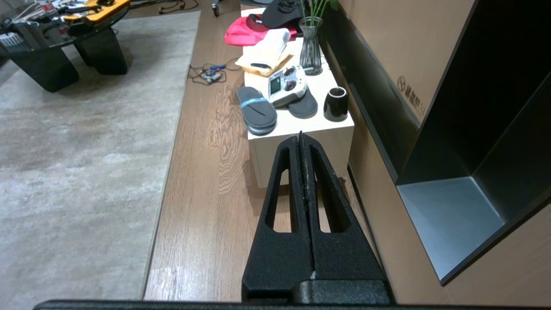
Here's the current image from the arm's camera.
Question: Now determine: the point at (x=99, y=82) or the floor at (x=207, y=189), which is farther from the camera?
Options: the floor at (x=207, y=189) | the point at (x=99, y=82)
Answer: the point at (x=99, y=82)

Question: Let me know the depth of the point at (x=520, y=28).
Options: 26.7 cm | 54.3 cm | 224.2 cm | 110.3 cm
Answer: 54.3 cm

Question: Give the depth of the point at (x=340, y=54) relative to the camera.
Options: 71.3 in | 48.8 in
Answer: 48.8 in

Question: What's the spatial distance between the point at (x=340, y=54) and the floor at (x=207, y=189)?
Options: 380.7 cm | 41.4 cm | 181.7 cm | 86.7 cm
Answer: 86.7 cm

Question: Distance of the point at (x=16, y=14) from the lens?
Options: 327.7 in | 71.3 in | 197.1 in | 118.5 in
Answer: 71.3 in

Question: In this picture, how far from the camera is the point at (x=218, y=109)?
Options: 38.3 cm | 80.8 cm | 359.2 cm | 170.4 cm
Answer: 170.4 cm

